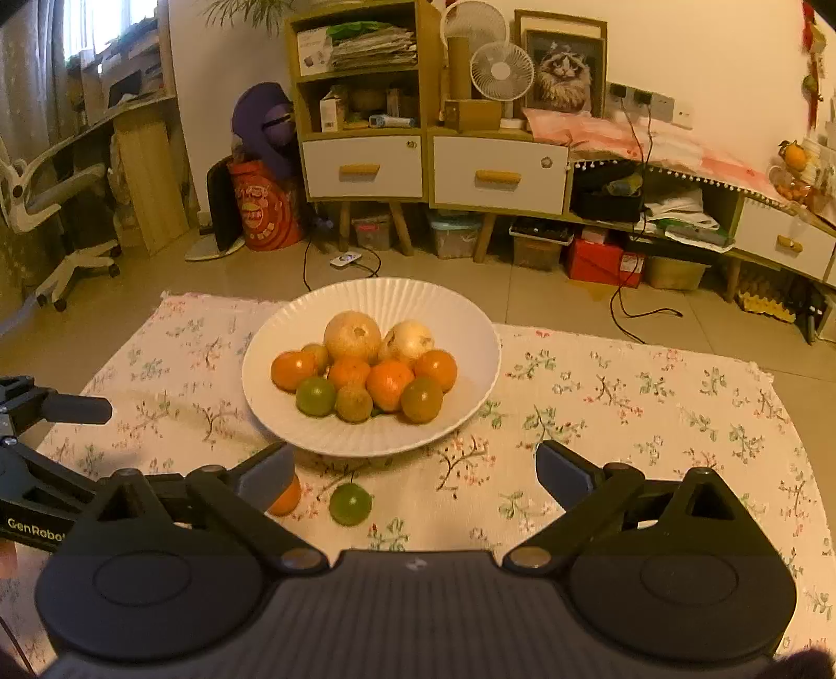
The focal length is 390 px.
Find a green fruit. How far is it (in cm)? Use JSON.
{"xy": [314, 395], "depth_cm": 27.3}
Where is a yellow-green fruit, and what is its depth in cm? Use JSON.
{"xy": [352, 399], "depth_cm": 27.1}
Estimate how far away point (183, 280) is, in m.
1.219
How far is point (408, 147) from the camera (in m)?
0.947
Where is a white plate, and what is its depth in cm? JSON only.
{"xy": [460, 326], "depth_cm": 34.3}
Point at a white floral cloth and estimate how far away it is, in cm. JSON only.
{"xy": [663, 411], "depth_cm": 28.6}
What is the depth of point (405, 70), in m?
0.807
